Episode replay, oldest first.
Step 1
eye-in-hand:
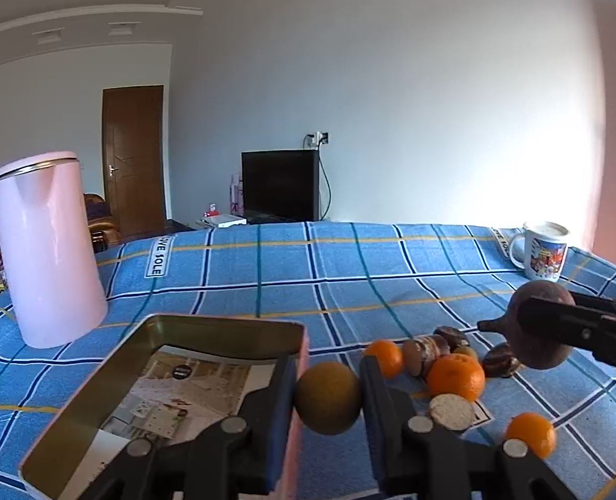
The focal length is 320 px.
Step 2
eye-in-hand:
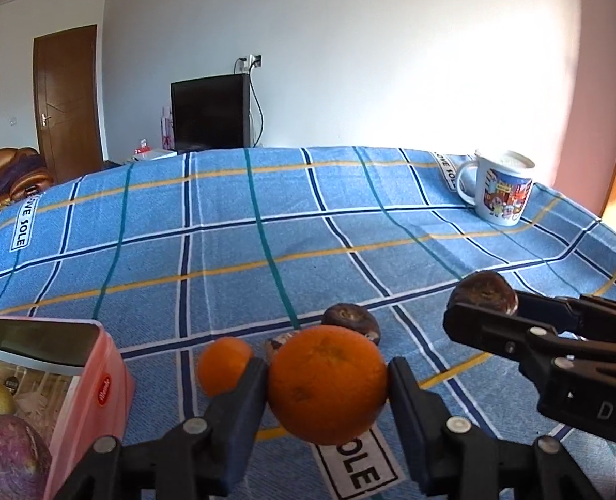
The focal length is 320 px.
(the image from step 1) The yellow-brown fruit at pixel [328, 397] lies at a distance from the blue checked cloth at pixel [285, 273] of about 35 centimetres.
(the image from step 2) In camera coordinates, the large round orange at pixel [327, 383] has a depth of 10 centimetres.
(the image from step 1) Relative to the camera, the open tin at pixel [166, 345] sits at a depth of 27 centimetres.
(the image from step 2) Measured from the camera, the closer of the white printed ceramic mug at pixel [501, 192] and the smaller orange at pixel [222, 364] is the smaller orange.
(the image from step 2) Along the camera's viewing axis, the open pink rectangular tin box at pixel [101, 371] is 12 centimetres out.
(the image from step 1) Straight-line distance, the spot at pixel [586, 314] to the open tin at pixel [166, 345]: 32 centimetres.
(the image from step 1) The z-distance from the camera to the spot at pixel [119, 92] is 327 centimetres.
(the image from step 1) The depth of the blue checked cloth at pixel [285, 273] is 44 centimetres.
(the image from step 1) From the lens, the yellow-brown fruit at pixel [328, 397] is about 10 centimetres away.
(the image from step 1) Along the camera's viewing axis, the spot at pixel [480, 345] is 28 centimetres out.
